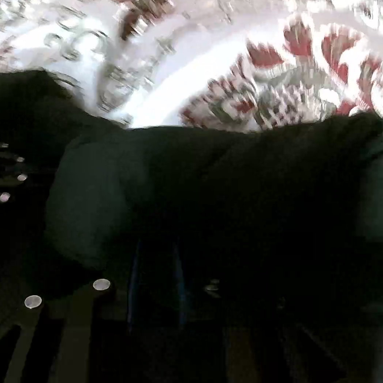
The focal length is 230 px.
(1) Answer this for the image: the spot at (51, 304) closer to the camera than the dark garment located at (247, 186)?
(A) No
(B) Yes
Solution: B
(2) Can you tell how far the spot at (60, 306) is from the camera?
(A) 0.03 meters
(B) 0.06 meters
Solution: B
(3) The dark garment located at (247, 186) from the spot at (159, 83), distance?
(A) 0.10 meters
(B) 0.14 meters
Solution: B
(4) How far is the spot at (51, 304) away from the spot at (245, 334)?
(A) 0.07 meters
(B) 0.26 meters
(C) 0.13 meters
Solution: A
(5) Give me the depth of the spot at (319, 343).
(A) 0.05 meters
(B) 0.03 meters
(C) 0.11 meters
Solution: A
